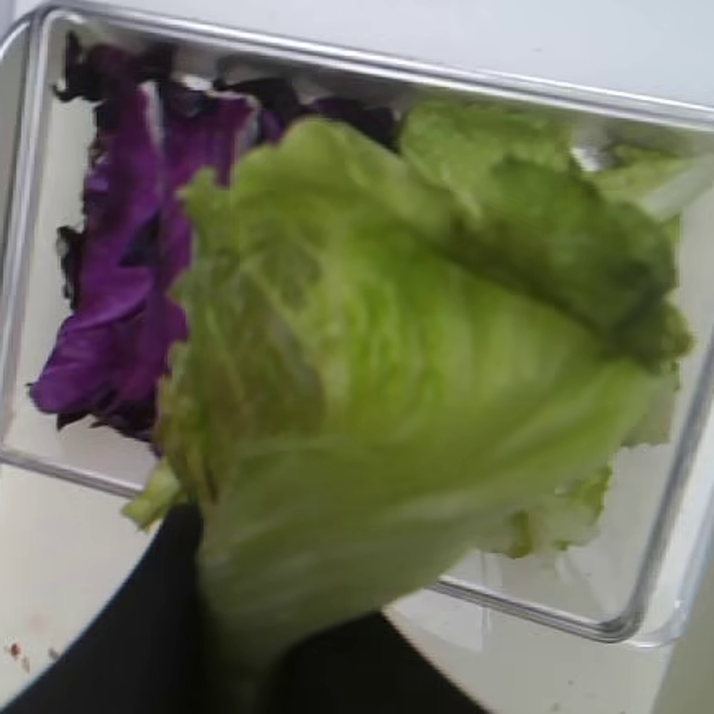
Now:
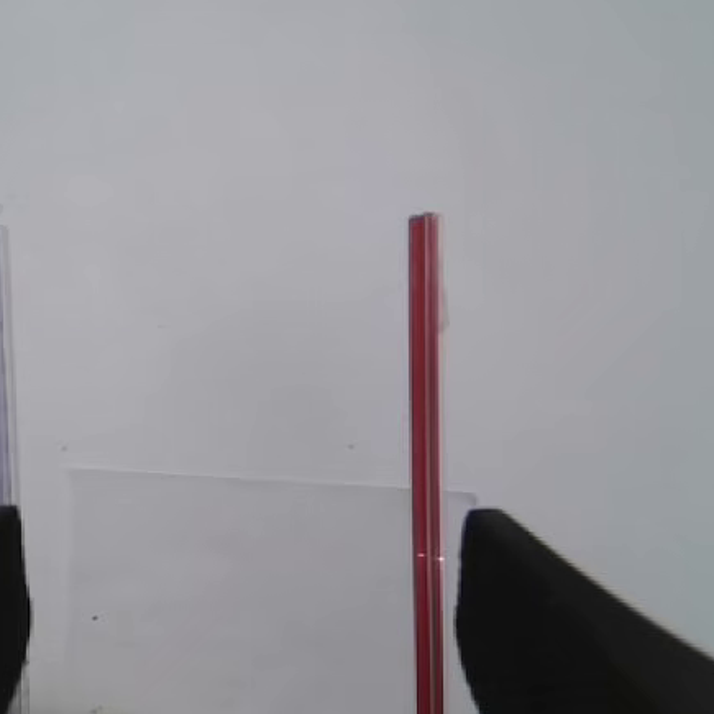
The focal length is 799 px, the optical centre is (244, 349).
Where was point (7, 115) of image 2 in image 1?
out of view
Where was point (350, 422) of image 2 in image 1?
out of view
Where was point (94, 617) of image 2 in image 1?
out of view
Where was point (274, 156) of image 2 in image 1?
out of view
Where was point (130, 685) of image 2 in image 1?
out of view
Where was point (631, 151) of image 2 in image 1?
out of view
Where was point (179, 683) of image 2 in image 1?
out of view
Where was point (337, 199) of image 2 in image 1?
out of view
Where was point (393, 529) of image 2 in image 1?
out of view
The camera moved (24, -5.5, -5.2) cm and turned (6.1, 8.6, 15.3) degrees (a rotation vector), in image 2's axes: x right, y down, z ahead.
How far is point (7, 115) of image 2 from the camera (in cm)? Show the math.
Match in image 1: out of view, so can't triangulate
Depth ≈ 29.9 cm
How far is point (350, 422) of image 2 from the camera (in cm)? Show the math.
Match in image 1: out of view, so can't triangulate
Depth ≈ 30.5 cm
